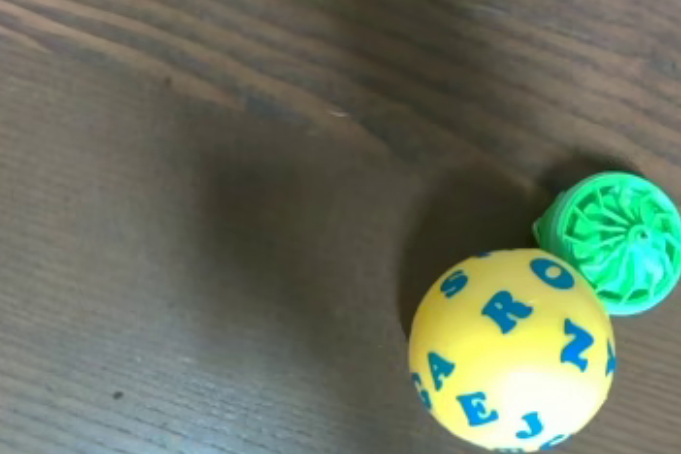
1. Quick check: the yellow lettered ball wider than 4 inches? (Y/N)
N
2. distance from the bright green disc seen at [610, 227] to the yellow lettered ball seen at [511, 328] (inches)? A rough figure will do.
3 inches
3. Camera distance of the yellow lettered ball (inches)? A rough figure will do.
7 inches
4. What is the distance between the camera and the bright green disc (inches)? A rough figure will do.
9 inches
